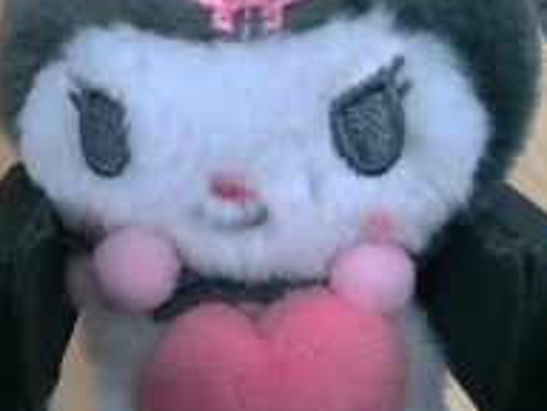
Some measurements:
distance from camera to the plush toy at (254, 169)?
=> 7.2 centimetres
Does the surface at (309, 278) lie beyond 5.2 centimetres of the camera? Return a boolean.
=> true
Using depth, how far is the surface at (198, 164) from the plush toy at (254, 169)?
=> 0.7 centimetres
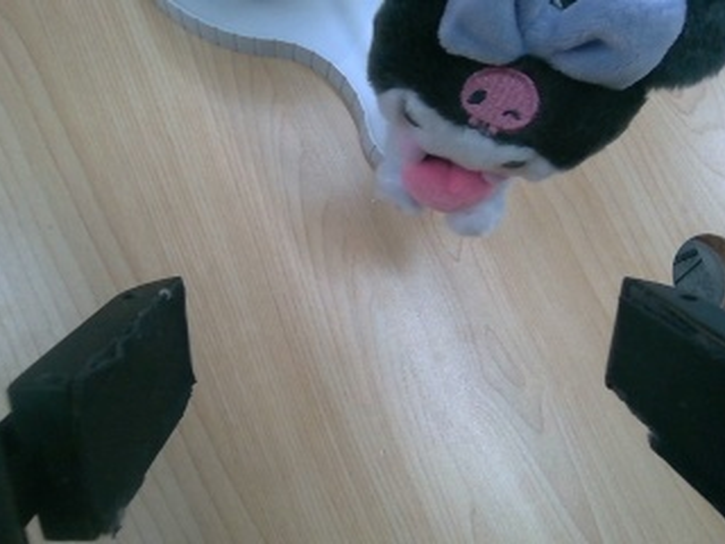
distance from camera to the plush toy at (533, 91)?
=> 12.1 centimetres
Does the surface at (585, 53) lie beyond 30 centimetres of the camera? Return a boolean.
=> false
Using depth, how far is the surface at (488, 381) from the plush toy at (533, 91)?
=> 17.0 centimetres
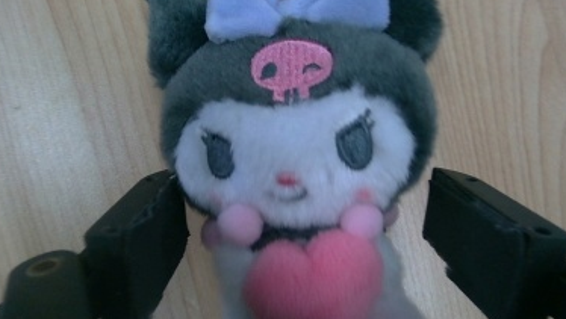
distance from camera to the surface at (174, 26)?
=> 7.6 centimetres
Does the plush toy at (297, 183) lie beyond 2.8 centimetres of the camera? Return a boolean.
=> true
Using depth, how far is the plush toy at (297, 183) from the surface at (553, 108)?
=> 12.4 centimetres
